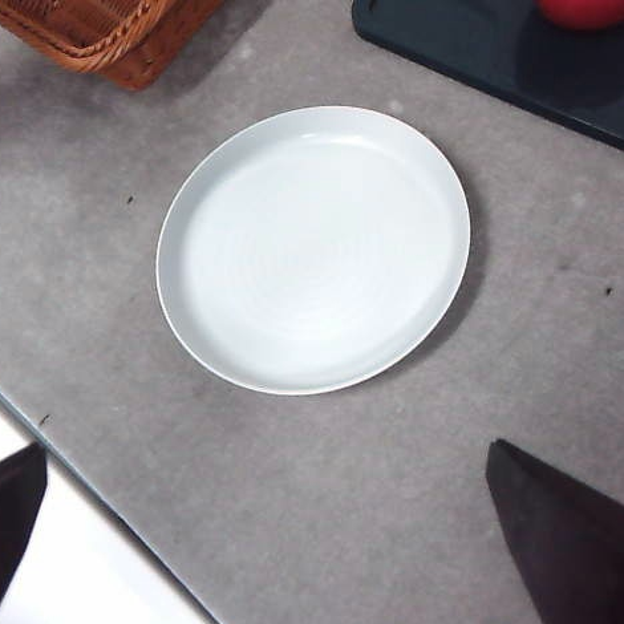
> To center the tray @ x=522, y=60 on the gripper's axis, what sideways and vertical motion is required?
0.155 meters right / 0.085 meters up
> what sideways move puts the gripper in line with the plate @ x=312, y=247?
0.027 meters right
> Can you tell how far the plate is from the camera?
0.363 meters
